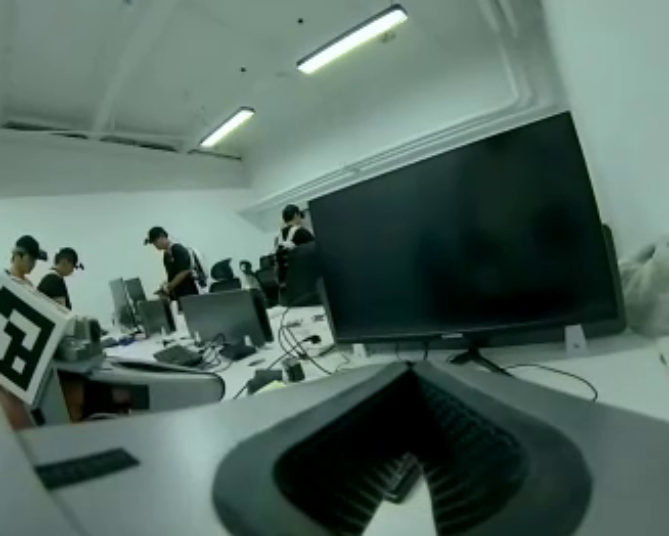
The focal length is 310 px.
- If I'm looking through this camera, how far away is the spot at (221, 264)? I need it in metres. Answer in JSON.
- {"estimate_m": 2.75}
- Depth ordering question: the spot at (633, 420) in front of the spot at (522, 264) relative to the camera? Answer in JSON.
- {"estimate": true}
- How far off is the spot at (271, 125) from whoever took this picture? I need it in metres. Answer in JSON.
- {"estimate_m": 4.45}
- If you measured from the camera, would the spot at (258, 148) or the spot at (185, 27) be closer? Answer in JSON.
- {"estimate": "spot at (185, 27)"}
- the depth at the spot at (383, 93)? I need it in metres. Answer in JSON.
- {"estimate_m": 3.16}
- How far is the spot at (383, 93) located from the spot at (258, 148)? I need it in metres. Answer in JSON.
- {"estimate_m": 2.32}
